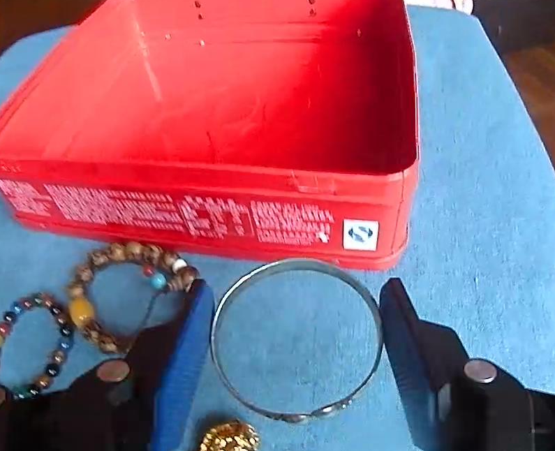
Checking: how far is point (x=513, y=431) from my camera right now, in inches? A rough figure will do. Format: JSON
Answer: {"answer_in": 2}
distance camera point (x=446, y=387)
I need it in inches. A rough figure will do. Format: JSON
Answer: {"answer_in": 3}
Please tell me the depth of point (x=15, y=32) as seen from the camera. I need it in inches. A rough figure will do. Format: JSON
Answer: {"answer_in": 76}
Say the depth of point (x=14, y=151). I need it in inches. A rough figure will do. Format: JSON
Answer: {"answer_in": 10}
I need to know which is nearer the camera, point (x=190, y=55) or point (x=76, y=151). Format: JSON
Answer: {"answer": "point (x=76, y=151)"}
20 inches: is point (x=230, y=412) farther than that from the camera? Format: JSON
Answer: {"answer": false}
